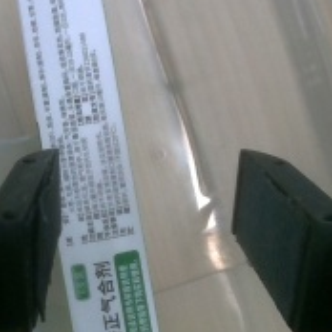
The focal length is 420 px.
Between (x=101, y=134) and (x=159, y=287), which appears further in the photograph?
(x=159, y=287)

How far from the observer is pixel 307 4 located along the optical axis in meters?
0.247

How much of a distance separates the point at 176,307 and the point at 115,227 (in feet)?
0.416

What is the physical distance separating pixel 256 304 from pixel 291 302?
178 mm

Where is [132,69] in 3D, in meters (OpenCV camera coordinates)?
(-0.019, -0.054, 0.230)

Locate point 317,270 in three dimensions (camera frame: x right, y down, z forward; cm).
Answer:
(2.6, 1.8, 7.7)

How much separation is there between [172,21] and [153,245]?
4.97 inches

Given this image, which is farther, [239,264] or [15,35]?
[239,264]

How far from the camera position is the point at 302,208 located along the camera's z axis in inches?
3.12

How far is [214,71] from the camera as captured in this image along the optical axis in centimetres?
23.8

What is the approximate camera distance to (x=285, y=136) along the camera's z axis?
247 millimetres

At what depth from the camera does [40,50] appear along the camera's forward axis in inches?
5.04

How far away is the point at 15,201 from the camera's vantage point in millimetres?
76

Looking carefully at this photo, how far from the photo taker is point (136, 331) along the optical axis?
0.431 ft

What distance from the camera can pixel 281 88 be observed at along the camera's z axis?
24.6 centimetres

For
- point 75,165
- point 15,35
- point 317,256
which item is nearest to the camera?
point 317,256

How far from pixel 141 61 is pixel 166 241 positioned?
102 millimetres
